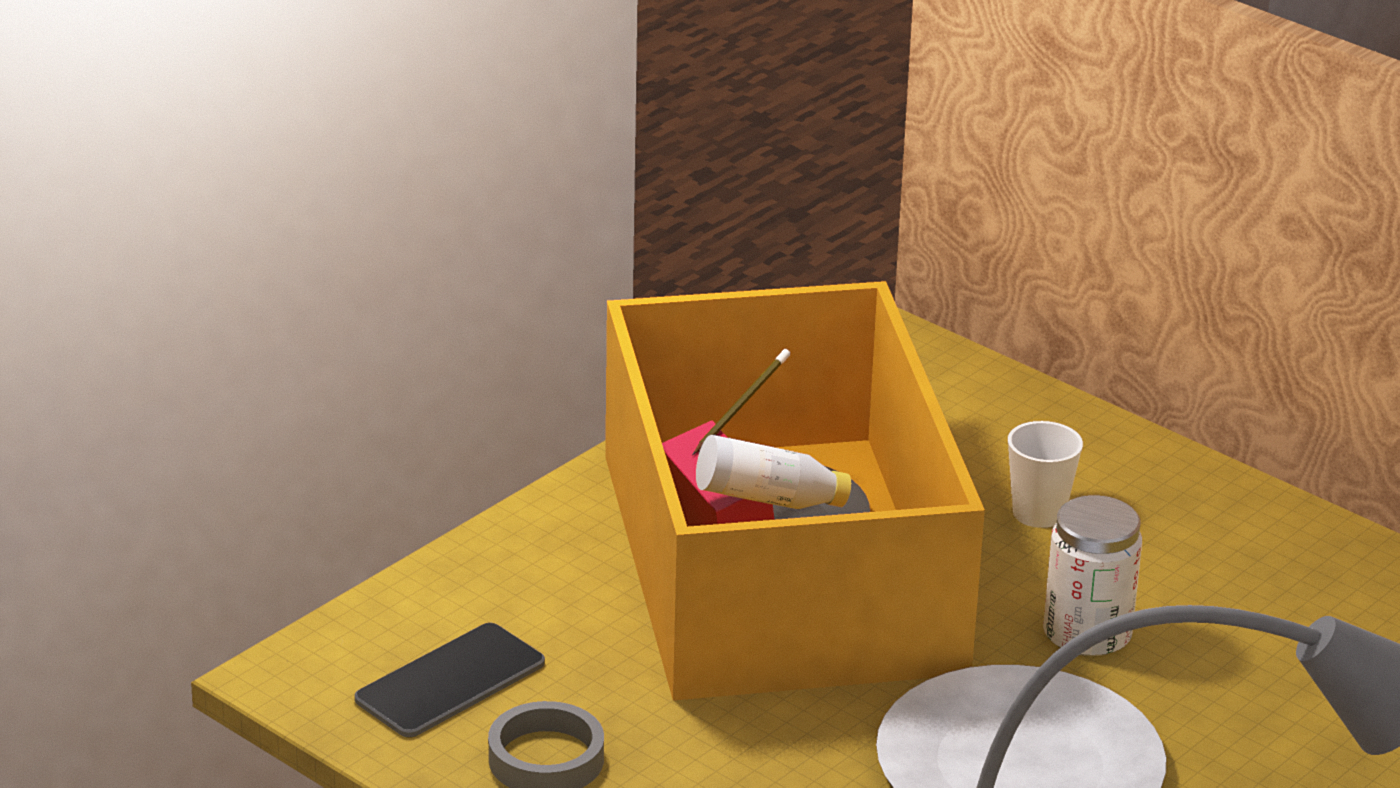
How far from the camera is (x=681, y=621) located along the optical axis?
2.940 m

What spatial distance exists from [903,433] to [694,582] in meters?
0.337

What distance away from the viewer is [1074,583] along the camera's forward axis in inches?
118.45

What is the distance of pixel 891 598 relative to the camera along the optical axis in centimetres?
296.6

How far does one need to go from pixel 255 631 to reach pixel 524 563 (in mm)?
500

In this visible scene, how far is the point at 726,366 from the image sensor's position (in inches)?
128.20

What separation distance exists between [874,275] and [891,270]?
0.030m

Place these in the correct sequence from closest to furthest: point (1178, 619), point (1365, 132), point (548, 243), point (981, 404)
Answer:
1. point (1178, 619)
2. point (1365, 132)
3. point (981, 404)
4. point (548, 243)

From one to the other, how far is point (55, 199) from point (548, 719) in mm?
649

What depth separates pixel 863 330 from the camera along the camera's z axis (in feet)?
10.701

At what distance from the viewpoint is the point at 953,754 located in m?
2.922

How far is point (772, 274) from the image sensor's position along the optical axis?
16.634 ft

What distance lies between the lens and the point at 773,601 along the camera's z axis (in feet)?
9.664

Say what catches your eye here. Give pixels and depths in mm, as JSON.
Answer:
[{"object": "cup", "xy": [1042, 470], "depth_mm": 3172}, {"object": "bottle", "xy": [768, 475], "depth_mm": 3030}]

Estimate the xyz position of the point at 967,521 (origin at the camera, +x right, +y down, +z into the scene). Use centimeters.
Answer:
(22.3, 10.6, 293.7)

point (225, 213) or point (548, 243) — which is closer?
point (225, 213)

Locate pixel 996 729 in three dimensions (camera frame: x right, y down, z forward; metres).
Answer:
(0.248, 0.281, 2.953)

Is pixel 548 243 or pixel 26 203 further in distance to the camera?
pixel 548 243
